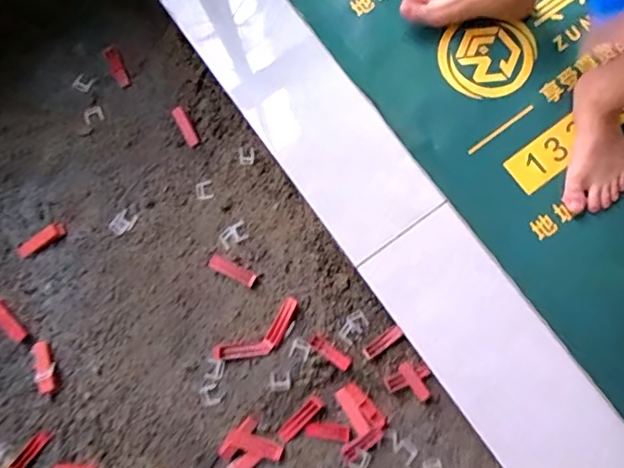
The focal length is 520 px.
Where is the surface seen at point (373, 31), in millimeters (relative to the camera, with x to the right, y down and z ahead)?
(108, -351, 897)

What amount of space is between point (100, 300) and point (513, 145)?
0.747m

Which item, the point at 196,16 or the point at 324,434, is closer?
the point at 324,434

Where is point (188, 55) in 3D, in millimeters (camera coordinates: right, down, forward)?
(-223, -328, 984)

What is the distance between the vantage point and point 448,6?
0.840 metres

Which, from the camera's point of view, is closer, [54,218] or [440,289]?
[440,289]

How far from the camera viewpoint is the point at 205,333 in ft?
2.990

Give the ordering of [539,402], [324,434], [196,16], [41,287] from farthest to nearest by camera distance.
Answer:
[196,16] > [41,287] > [324,434] > [539,402]

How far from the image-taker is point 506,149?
2.756 ft

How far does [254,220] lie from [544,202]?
48.9cm

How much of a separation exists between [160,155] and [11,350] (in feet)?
1.346

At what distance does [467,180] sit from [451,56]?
22.1cm

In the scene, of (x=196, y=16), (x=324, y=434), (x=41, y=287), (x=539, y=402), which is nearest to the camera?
(x=539, y=402)

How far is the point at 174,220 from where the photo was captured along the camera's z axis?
37.19 inches

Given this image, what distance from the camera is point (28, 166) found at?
38.94 inches

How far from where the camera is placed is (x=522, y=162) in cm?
83.0

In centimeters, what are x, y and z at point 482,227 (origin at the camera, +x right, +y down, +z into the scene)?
(27.8, -1.1, 82.5)

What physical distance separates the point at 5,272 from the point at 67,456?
12.94 inches

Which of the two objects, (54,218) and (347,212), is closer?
(347,212)

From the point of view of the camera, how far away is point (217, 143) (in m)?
0.951

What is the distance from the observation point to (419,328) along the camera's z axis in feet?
2.626

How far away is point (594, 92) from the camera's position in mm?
762

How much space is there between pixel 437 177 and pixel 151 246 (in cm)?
50.4
